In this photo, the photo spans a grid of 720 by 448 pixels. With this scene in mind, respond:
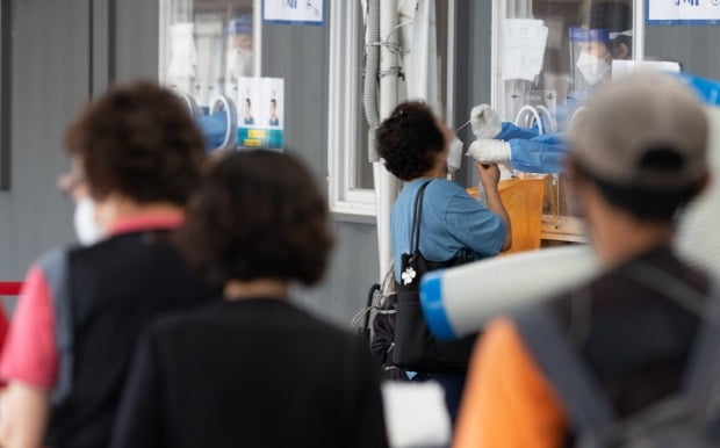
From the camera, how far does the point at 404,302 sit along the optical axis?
846 cm

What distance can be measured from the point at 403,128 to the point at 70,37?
995 cm

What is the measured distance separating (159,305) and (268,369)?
1.57ft

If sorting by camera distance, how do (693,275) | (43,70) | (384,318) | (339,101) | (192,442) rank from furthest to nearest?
(43,70)
(339,101)
(384,318)
(192,442)
(693,275)

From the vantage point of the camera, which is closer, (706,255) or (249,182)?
(249,182)

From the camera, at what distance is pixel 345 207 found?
13.5 m

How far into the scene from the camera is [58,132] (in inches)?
728

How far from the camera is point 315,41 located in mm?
13842

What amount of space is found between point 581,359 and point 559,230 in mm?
7376

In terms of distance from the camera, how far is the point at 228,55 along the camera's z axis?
15289 millimetres

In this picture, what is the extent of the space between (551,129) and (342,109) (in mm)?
2868

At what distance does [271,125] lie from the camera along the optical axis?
562 inches

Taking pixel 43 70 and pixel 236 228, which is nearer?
pixel 236 228

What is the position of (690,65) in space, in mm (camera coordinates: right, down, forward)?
(1406, -674, 9730)

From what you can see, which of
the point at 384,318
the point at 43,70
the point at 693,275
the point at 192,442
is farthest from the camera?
the point at 43,70

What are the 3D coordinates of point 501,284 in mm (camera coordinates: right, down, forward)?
(284, 123, 4596)

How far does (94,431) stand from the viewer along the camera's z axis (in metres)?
4.28

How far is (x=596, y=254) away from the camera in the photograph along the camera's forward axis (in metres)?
3.33

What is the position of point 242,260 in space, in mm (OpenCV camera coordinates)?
(-202, 63, 3915)

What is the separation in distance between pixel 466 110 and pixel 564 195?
55.4 inches

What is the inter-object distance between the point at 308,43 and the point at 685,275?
10.8 metres

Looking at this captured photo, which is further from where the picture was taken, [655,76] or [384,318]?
[384,318]

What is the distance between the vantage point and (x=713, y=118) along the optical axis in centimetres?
506
